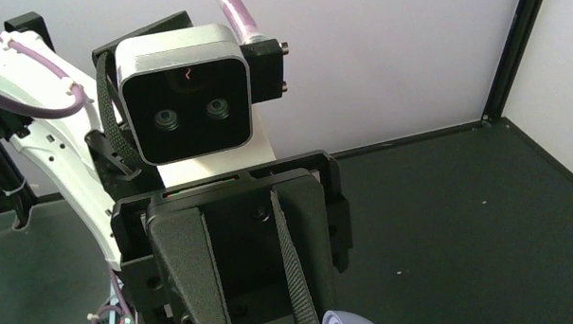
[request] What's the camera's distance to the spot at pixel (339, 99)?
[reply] 83.3 centimeters
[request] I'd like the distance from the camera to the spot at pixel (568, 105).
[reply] 77.2 centimeters
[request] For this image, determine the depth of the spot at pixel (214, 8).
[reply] 65.0 centimeters
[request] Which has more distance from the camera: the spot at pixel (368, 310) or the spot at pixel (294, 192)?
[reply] the spot at pixel (368, 310)
